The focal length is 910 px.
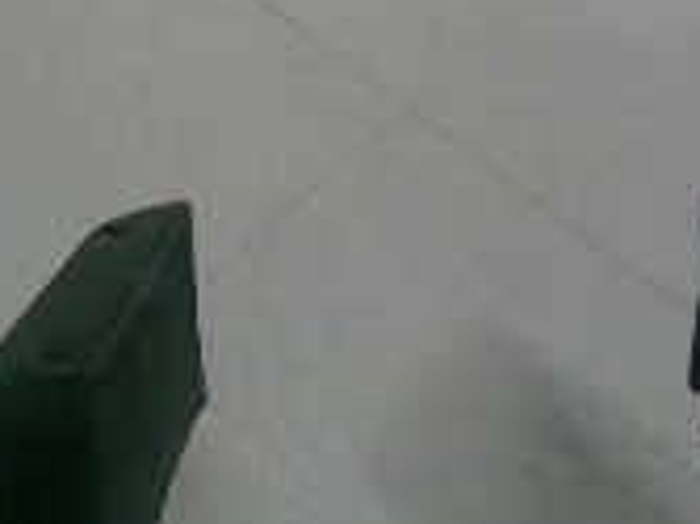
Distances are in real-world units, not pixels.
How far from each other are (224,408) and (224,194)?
0.126 feet

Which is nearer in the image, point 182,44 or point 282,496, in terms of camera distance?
point 282,496

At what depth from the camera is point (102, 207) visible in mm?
158

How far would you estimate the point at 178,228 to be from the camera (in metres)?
0.094

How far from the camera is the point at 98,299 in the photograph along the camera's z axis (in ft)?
0.259

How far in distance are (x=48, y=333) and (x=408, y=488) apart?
0.070m

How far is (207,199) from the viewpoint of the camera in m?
0.157

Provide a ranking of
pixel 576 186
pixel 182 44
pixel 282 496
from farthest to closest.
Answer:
pixel 182 44 > pixel 576 186 > pixel 282 496

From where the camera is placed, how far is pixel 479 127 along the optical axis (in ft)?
0.522

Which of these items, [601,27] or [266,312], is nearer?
[266,312]

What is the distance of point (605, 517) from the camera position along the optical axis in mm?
126

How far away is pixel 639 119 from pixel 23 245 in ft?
0.355

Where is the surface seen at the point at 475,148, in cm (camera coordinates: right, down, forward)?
(2.2, -2.0, 15.7)

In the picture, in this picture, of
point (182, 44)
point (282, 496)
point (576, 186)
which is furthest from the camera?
point (182, 44)

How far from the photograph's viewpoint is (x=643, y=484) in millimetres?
127

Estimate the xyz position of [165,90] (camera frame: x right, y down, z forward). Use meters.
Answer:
(-0.034, -0.032, 0.169)

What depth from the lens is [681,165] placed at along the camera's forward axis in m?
0.152

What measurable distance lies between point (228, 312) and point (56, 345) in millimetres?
74

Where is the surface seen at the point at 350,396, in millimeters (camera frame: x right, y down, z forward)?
(0, 20, 137)

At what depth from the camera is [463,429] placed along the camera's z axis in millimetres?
133

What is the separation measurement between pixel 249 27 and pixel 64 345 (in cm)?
11.6

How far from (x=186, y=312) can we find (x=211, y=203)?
0.062 m
